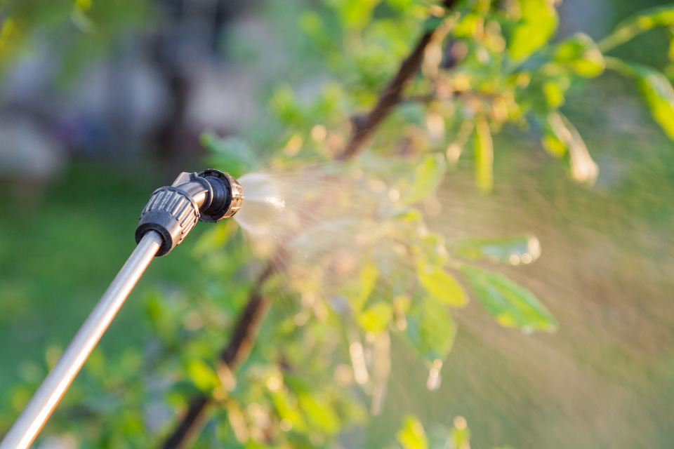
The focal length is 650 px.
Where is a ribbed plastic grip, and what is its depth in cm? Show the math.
Location: (168, 217)
Edge pixels: (156, 255), (184, 192)
Size in the image = sqrt((184 - 156)**2 + (255 - 192)**2) = 69 px
Real size ~ 3.3 cm
Depth = focal length * real size / size in the image = 650 * 3.3 / 69 = 31.1 cm
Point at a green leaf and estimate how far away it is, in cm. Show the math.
Location: (508, 301)
Edge pixels: (461, 269), (554, 330)
Size in the image = sqrt((554 - 461)**2 + (330 - 269)**2) = 111 px
Real size ~ 6.5 cm
Depth = focal length * real size / size in the image = 650 * 6.5 / 111 = 38.1 cm
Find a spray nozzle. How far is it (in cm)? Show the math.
Location: (189, 206)
Edge pixels: (135, 233), (238, 182)
Size in the image = sqrt((238 - 135)**2 + (233 - 182)**2) = 115 px
Real size ~ 5.6 cm
Depth = focal length * real size / size in the image = 650 * 5.6 / 115 = 31.7 cm
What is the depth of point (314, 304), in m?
0.511
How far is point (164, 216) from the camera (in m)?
0.307
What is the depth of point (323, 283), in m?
0.502
